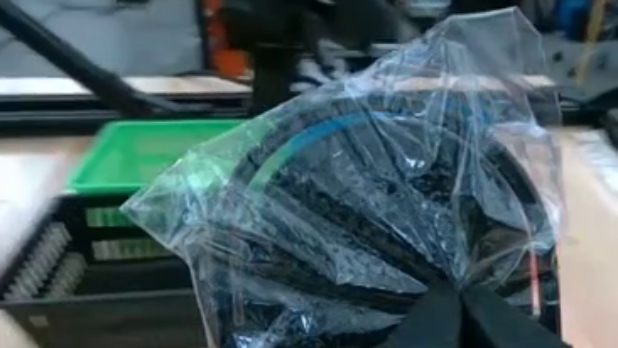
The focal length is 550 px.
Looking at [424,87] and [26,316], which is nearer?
[424,87]

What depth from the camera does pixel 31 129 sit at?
601mm

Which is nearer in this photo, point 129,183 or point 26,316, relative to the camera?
point 26,316

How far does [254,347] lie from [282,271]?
17 millimetres

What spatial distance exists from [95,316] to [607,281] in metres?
0.325

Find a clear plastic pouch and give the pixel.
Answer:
[363, 191]

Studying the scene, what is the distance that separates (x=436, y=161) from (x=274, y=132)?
0.122ft

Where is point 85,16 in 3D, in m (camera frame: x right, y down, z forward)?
(-1.412, -1.009, 3.886)

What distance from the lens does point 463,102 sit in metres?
0.126

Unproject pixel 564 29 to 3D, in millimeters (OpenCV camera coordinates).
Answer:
(1633, -932, 3341)

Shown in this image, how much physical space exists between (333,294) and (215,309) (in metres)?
0.026

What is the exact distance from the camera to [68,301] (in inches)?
11.55

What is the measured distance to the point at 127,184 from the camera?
15.29 inches

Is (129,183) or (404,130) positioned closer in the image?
(404,130)

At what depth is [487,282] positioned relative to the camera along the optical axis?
0.349 feet

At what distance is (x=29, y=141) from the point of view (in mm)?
597

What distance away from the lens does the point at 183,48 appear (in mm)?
2916

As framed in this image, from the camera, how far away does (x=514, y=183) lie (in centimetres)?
11.4
